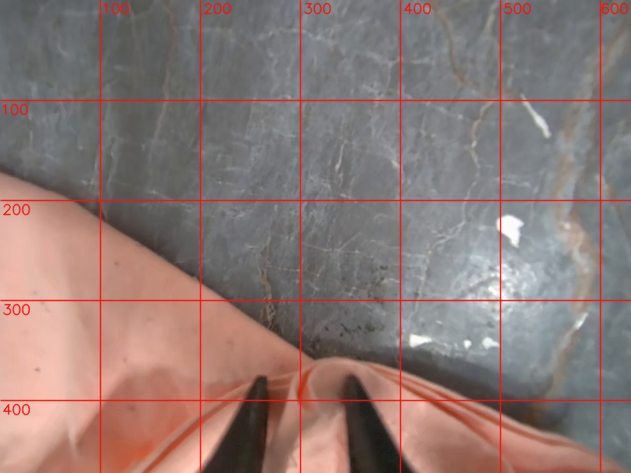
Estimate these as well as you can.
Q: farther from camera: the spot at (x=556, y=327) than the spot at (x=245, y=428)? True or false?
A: true
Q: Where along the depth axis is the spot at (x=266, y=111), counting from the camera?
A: About 0.09 m.
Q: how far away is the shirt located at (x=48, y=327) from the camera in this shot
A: Depth: 0.09 m.
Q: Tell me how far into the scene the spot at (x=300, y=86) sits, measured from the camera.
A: It's 0.09 m away.
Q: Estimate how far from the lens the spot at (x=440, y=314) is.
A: Maybe 0.10 m.
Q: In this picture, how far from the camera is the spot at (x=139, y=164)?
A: Somewhere near 0.10 m.
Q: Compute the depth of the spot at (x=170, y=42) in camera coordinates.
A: The camera is 0.09 m from the spot at (x=170, y=42).
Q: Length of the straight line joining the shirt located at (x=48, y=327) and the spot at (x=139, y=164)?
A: Roughly 0.07 m in a straight line.
